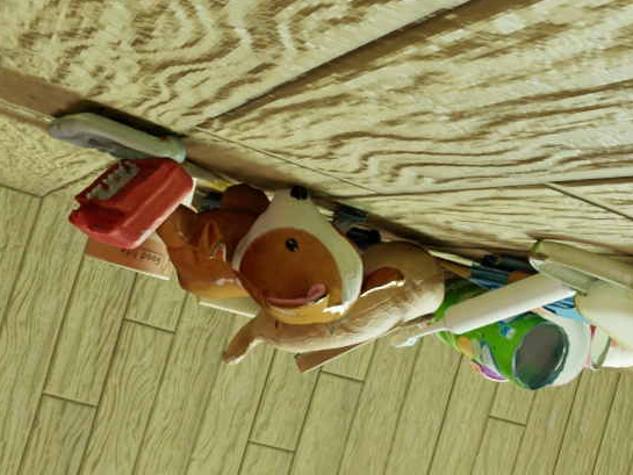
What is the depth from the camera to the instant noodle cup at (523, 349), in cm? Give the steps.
Edge pixels: (472, 353), (591, 342)
True size parallel to the image plane ≈ 12.3 cm
Apparent size = √((591 - 472)² + (353 - 342)²) = 120 px
Focal length ≈ 1070 px
Depth = focal length × true size / apparent size = 1070 × 12.3 / 120 = 109.7 cm
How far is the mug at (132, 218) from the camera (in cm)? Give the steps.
Edge pixels: (165, 158), (136, 272)
True size parallel to the image plane ≈ 11.5 cm
Apparent size = √((165 - 136)² + (272 - 158)²) = 118 px
Depth = focal length × true size / apparent size = 1070 × 11.5 / 118 = 104.3 cm
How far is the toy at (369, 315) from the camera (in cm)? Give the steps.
Edge pixels: (223, 361), (438, 263)
True size parallel to the image plane ≈ 22.3 cm
Apparent size = √((438 - 223)² + (361 - 263)²) = 236 px
Depth = focal length × true size / apparent size = 1070 × 22.3 / 236 = 101.1 cm
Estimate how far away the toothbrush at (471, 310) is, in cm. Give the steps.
Edge pixels: (391, 345), (560, 282)
True size parallel to the image plane ≈ 15.5 cm
Apparent size = √((560 - 391)² + (345 - 282)²) = 180 px
Depth = focal length × true size / apparent size = 1070 × 15.5 / 180 = 92.1 cm
